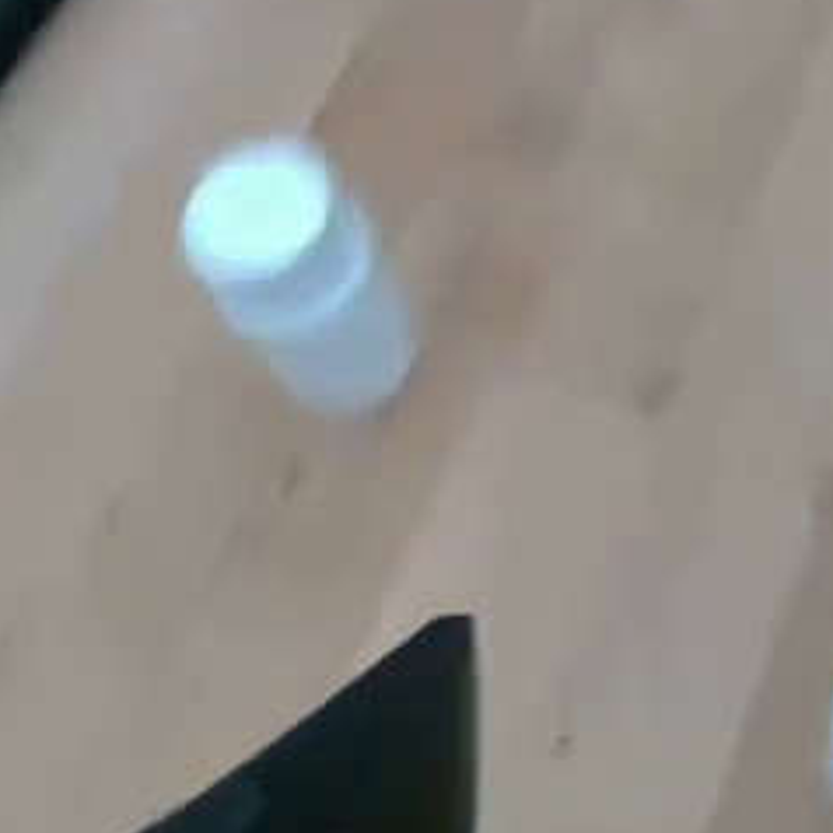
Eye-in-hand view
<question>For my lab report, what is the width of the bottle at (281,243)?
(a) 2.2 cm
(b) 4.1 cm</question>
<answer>b</answer>
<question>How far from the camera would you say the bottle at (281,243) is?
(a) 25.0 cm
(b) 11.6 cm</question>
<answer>a</answer>
